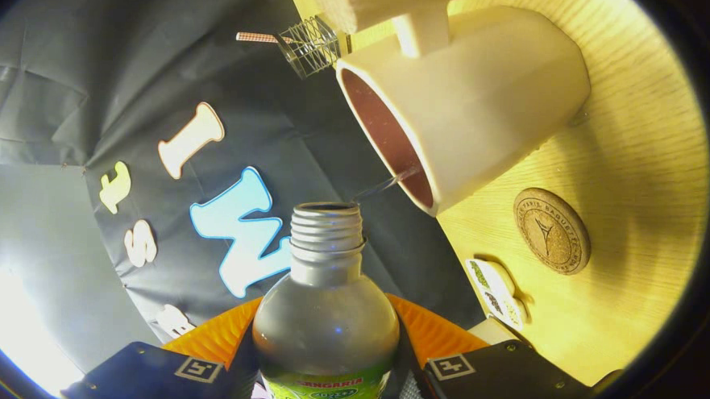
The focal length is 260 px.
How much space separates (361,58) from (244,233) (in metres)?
0.695

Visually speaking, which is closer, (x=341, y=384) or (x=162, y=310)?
(x=341, y=384)

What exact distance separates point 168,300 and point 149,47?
111.1 cm

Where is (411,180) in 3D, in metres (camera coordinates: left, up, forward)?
(-0.025, 0.009, 0.115)

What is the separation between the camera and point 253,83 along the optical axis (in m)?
0.674

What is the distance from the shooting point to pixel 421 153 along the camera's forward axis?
6.3 cm

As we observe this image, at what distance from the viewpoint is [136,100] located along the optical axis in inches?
28.07

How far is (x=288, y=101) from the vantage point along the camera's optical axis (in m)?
0.657

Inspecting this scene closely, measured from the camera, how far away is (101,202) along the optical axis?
814 millimetres

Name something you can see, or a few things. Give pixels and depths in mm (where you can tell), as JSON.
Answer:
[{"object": "cup", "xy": [472, 110], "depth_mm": 62}, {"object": "wooden worktop", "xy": [641, 159]}, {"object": "bottle", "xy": [325, 344], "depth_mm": 85}, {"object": "round cork coaster", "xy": [552, 230], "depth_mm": 149}]

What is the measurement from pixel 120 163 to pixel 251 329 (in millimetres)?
1178

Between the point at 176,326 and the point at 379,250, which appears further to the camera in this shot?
the point at 176,326

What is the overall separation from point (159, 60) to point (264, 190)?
72.8cm

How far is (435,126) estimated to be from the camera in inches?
2.41

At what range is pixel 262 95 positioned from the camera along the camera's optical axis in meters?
0.670

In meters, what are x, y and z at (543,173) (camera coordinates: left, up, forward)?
(-0.121, 0.017, 0.137)

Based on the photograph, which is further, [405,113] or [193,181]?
[193,181]

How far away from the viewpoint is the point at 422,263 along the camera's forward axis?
634 millimetres
